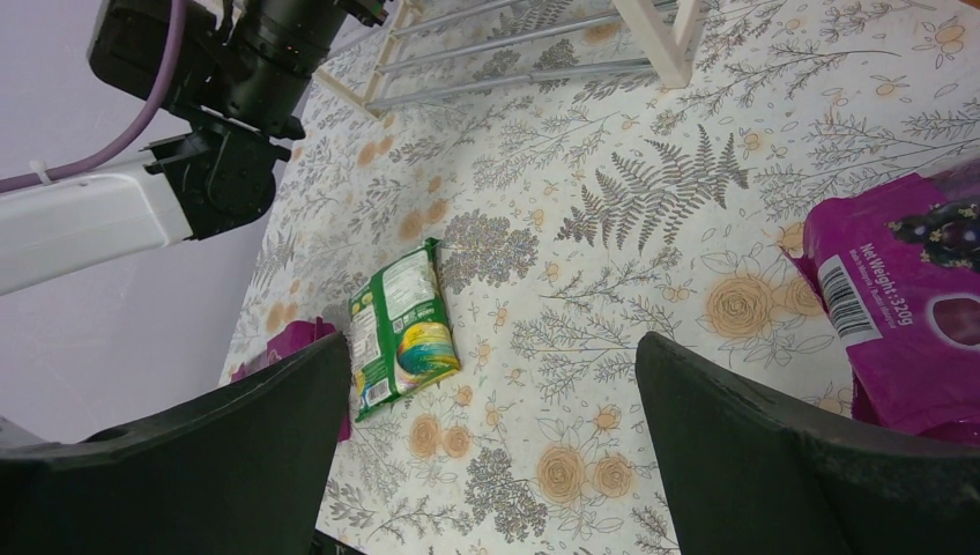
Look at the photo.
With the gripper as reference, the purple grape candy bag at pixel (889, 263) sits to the right.
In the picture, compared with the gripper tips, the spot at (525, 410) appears lower.
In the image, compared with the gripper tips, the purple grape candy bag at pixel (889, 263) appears higher.
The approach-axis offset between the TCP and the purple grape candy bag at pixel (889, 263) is 6.6 cm.
